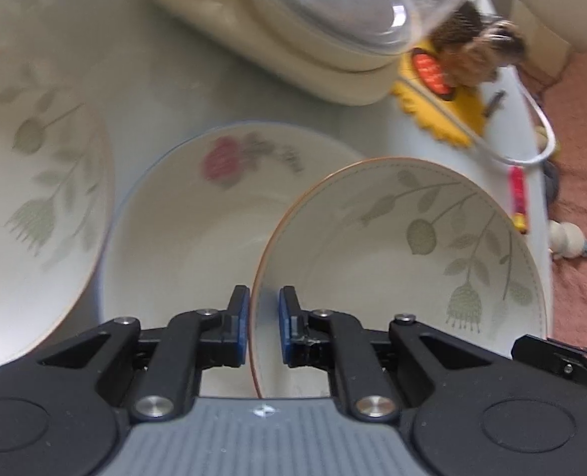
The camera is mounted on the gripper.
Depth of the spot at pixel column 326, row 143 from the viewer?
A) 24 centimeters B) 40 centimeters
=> A) 24 centimeters
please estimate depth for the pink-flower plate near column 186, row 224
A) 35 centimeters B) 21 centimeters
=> B) 21 centimeters
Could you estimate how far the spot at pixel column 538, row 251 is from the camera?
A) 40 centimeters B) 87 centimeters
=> A) 40 centimeters
